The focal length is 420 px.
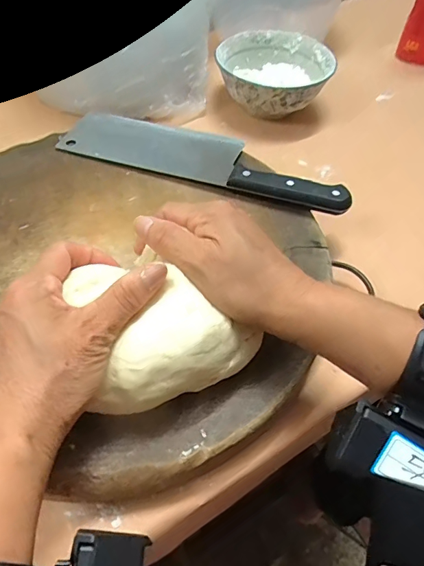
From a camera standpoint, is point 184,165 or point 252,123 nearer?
point 184,165

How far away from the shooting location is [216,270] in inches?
9.37

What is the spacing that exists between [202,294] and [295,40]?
1.552 feet

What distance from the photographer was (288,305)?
0.239 metres

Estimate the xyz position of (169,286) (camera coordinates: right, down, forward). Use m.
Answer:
(-0.024, 0.002, 0.243)

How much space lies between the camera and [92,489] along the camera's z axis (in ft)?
0.811

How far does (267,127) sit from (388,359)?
394mm

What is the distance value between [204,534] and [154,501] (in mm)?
681

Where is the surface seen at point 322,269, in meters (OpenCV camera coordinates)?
(0.091, -0.011, 0.348)

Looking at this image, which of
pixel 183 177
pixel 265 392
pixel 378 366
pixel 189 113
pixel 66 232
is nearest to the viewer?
pixel 378 366

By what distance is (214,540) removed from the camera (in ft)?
2.785

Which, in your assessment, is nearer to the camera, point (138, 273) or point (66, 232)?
point (138, 273)

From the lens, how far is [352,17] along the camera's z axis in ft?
2.166

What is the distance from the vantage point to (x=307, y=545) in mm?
847

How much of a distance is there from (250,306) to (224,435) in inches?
3.33

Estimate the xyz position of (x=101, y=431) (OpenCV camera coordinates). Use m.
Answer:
(-0.069, 0.092, 0.260)

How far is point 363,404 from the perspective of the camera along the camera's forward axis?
22.9 cm

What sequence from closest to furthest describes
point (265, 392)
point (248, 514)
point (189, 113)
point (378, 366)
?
point (378, 366) → point (265, 392) → point (189, 113) → point (248, 514)

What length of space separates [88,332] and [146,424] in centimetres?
8.1

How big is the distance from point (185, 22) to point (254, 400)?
45.7cm

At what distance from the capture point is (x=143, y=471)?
0.821ft

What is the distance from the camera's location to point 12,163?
41.0cm

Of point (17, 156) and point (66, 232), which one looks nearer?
point (66, 232)
